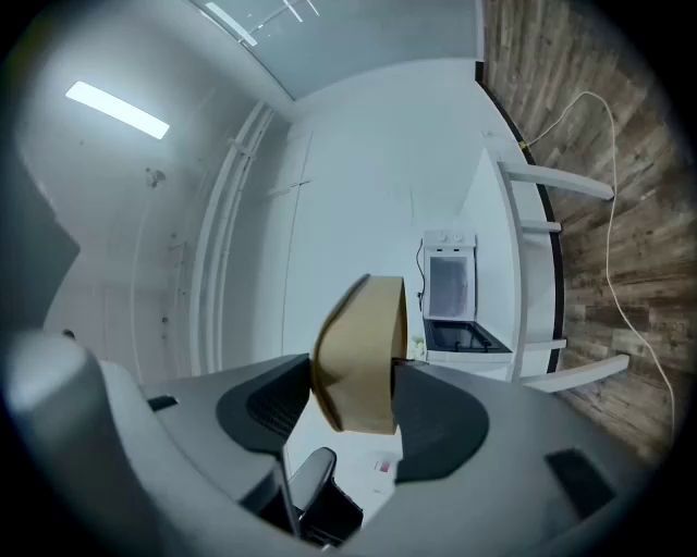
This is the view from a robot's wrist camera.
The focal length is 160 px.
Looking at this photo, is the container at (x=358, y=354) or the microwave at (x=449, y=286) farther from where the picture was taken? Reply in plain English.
The microwave.

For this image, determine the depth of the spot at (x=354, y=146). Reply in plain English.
The camera is 151 centimeters from the spot at (x=354, y=146).

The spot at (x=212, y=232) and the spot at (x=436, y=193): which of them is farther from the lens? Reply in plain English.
The farther one is the spot at (x=212, y=232).

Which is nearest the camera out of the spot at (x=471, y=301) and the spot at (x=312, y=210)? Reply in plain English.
That's the spot at (x=471, y=301).

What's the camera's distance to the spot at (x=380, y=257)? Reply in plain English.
Roughly 126 centimeters from the viewpoint.

